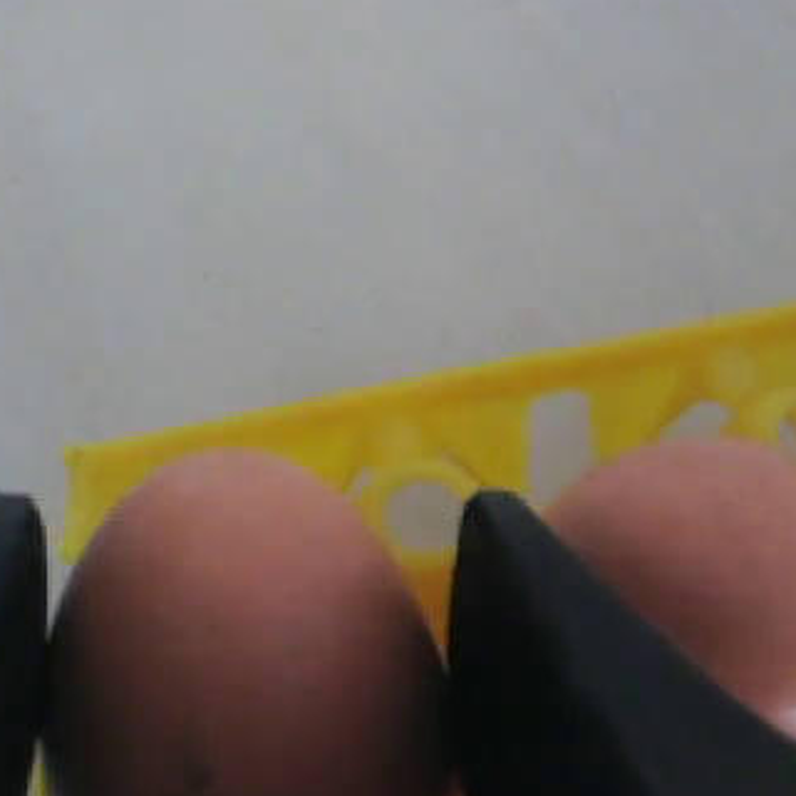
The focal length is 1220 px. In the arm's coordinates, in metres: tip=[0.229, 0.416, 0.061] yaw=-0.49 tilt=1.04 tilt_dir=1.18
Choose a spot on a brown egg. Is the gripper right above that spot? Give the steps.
Brown egg: at (241, 665)
Going straight down, the gripper lands at: (254, 579)
Gap right in the image ≈ 0.002 m
Gap up in the image ≈ -0.015 m
Image right, in the arm's axes = (cos(yaw), sin(yaw)) = (cos(-0.49), sin(-0.49)) = (0.882, -0.471)
Image up, in the arm's axes = (-sin(yaw), cos(yaw)) = (0.471, 0.882)
Move = gap right × image right + gap up × image up = 0.002 × (0.882, -0.471) + (-0.015) × (0.471, 0.882) = (-0.005, -0.014) m
Goal = tip + move = (0.229, 0.416) + (-0.005, -0.014) = (0.224, 0.402) m
Distance to move = √((-0.005)² + (-0.014)²) = 0.015 m
Lined up (within 0.02 m)? 0.015 < 0.02, so yes
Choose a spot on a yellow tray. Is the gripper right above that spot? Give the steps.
Yellow tray: at (288, 432)
Going straight down, the gripper lands at: (254, 579)
Gap right in the image ≈ -0.004 m
Gap up in the image ≈ 0.056 m
Image right, in the arm's axes = (cos(yaw), sin(yaw)) = (cos(-0.49), sin(-0.49)) = (0.882, -0.471)
Image up, in the arm's axes = (-sin(yaw), cos(yaw)) = (0.471, 0.882)
Move = gap right × image right + gap up × image up = -0.004 × (0.882, -0.471) + 0.056 × (0.471, 0.882) = (0.023, 0.051) m
Goal = tip + move = (0.229, 0.416) + (0.023, 0.051) = (0.252, 0.467) m
Distance to move = √(0.023² + 0.051²) = 0.056 m
Lined up (within 0.02 m)? 0.056 ≥ 0.02, so no
